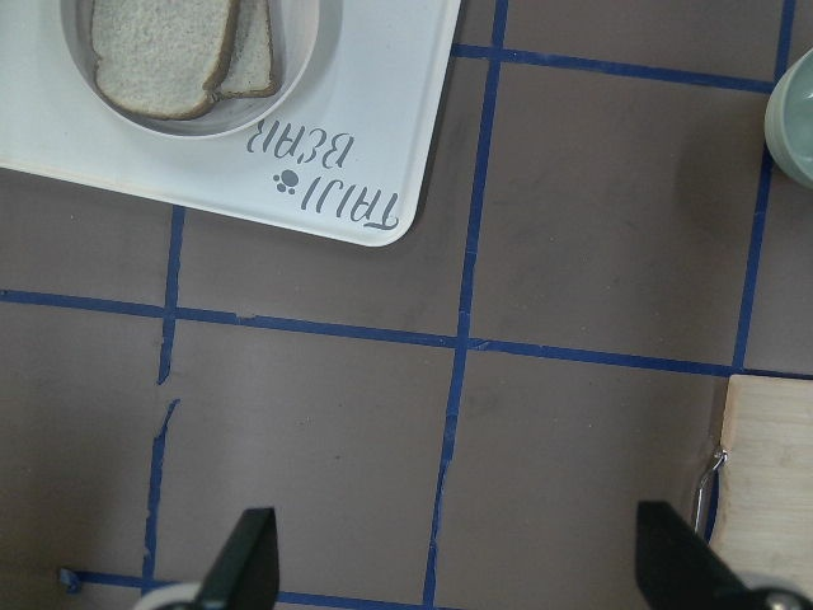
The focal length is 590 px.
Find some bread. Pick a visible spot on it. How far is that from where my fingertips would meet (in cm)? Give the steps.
Where the fingertips would meet: at (452, 517), depth ≈ 16.0 cm
Bread: at (161, 50), depth ≈ 44.3 cm
Ahead = object depth − fingertip depth = 44.3 − 16.0 = 28.3 cm
Right of the fingertips ≈ -19.8 cm
Down from the fingertips ≈ -24.9 cm
Total distance = √(ahead² + right² + down²) = √(28.3² + (-19.8)² + (-24.9)²) = 42.6 cm
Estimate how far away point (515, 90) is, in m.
0.481
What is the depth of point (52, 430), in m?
0.494
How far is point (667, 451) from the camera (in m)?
0.507
